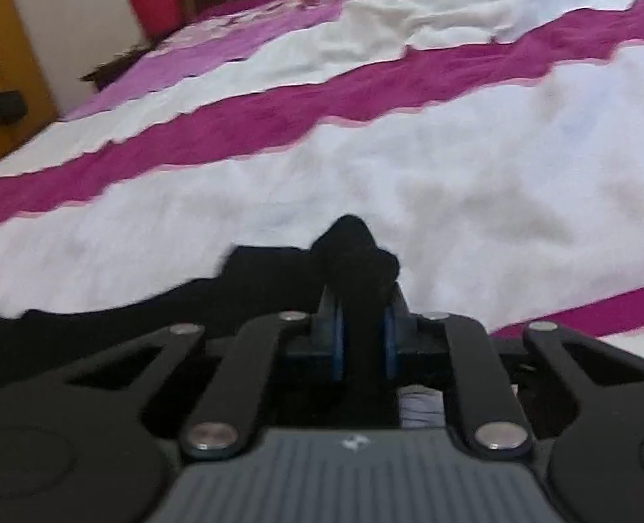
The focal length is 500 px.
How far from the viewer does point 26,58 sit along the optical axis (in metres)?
2.186

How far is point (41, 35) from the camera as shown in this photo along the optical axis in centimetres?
219.3

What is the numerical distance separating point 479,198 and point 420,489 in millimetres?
190

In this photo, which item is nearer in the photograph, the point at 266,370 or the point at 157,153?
the point at 266,370

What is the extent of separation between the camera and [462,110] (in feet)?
0.958

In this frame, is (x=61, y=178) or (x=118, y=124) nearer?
(x=61, y=178)

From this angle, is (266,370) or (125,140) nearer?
(266,370)

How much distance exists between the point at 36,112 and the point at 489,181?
8.924ft

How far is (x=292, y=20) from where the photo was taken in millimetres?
1035

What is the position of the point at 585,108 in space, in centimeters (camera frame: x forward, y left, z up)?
(24.0, -14.8, 8.1)

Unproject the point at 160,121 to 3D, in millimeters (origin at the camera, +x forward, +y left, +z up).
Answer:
(610, 215, 178)

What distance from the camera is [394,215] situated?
9.66 inches

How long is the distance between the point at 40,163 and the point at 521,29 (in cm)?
79.3

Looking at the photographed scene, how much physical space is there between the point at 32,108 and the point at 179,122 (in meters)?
2.271

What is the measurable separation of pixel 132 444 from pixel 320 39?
24.12 inches

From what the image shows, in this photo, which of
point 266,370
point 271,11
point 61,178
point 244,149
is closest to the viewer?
point 266,370

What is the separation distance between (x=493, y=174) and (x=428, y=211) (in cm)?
3.7

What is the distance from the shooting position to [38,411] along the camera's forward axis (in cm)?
6.1

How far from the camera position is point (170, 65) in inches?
44.57

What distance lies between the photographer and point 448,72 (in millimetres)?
379

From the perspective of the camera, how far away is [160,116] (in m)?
0.634

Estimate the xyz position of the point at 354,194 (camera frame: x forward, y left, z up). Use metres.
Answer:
(0.272, -0.018, 0.037)

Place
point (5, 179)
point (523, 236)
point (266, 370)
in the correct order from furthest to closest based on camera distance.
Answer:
point (5, 179), point (523, 236), point (266, 370)
